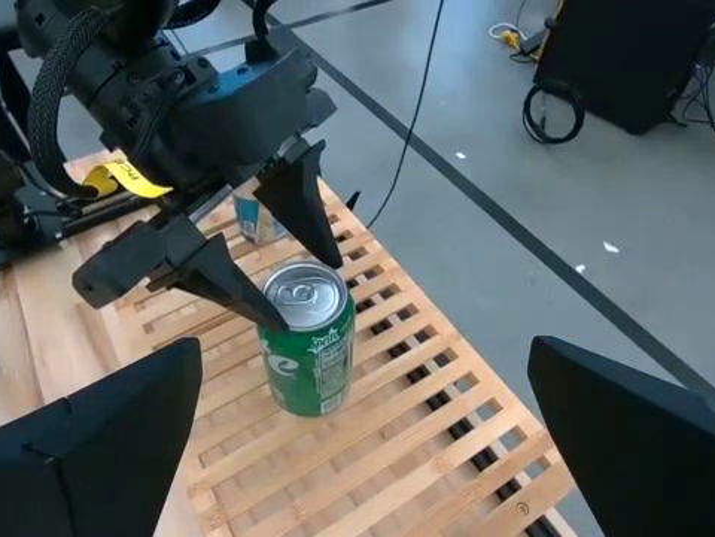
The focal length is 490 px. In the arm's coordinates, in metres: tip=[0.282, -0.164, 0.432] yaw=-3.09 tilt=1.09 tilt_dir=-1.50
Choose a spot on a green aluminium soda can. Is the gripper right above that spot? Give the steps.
Green aluminium soda can: pixel (307, 351)
Spot straight below the gripper: below the picture
Error right in the picture ≈ -0.028 m
Error up in the picture ≈ 0.106 m
Picture right, in the arm's axes = (cos(yaw), sin(yaw)) = (cos(-3.09), sin(-3.09)) = (-0.999, -0.052)
Picture up, in the arm's axes = (-sin(yaw), cos(yaw)) = (0.052, -0.999)
Move = error right × picture right + error up × picture up = -0.028 × (-0.999, -0.052) + 0.106 × (0.052, -0.999) = (0.033, -0.104) m
Goal = tip + move = (0.282, -0.164) + (0.033, -0.104) = (0.315, -0.268) m
Length of the move = √(0.033² + (-0.104)²) = 0.109 m
Lined up (within 0.02 m)? 0.109 ≥ 0.02, so no
